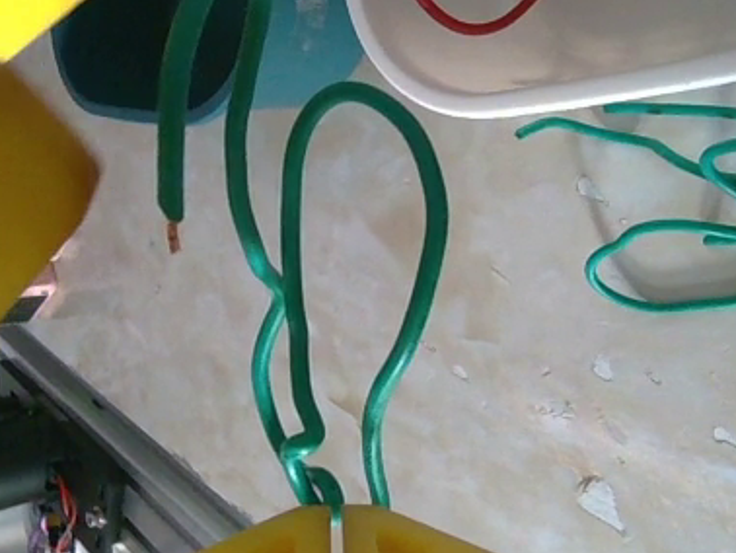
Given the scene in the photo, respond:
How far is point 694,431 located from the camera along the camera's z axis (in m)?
0.221

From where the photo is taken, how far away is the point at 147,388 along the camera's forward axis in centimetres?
43.9

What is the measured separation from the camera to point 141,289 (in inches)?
17.06

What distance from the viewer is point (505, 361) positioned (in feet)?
0.865

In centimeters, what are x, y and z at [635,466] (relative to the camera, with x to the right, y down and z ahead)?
(8.0, 5.7, 23.4)

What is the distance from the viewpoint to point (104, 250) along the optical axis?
0.463 metres

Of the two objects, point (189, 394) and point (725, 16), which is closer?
point (725, 16)

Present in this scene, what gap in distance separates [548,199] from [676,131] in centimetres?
4.5

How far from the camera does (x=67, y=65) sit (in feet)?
1.090

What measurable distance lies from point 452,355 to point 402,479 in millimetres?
58

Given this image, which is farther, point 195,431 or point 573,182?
point 195,431

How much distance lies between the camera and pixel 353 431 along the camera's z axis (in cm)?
31.9

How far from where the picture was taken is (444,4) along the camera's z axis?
22.6cm

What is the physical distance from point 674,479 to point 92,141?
377 millimetres

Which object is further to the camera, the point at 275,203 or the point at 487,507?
the point at 275,203

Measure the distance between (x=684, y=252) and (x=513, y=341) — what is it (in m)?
0.065

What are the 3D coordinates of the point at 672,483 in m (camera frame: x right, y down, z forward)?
(0.088, 0.060, 0.226)
